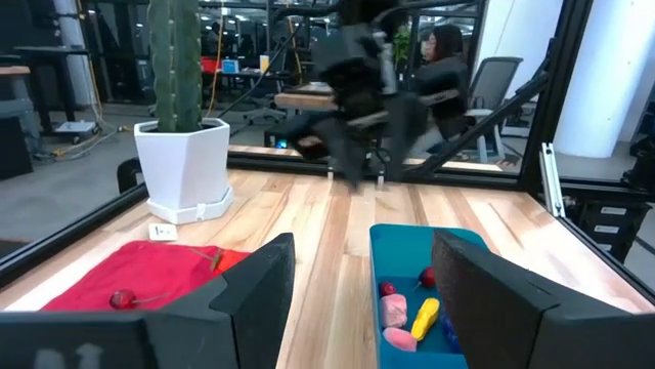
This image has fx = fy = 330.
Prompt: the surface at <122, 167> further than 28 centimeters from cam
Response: yes

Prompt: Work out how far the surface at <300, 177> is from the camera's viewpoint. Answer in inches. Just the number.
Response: 28.7

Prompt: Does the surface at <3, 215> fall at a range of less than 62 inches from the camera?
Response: no

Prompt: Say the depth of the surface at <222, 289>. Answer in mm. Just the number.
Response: 67

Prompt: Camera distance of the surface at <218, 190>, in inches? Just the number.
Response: 21.1

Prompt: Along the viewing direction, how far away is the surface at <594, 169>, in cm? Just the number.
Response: 323.8

